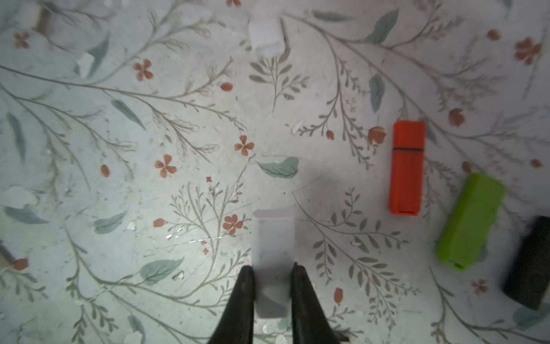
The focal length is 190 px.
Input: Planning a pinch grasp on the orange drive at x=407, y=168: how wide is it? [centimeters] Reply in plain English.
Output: The span of the orange drive at x=407, y=168 from edge to edge is 1.9 centimeters.
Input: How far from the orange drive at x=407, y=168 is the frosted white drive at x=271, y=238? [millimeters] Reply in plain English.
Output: The frosted white drive at x=271, y=238 and the orange drive at x=407, y=168 sit about 95 millimeters from each other.
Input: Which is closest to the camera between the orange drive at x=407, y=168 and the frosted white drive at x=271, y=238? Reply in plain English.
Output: Of the frosted white drive at x=271, y=238 and the orange drive at x=407, y=168, the one nearer the lens is the frosted white drive.
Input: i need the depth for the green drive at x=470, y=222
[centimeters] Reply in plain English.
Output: The distance between the lens and the green drive at x=470, y=222 is 11.8 centimeters.
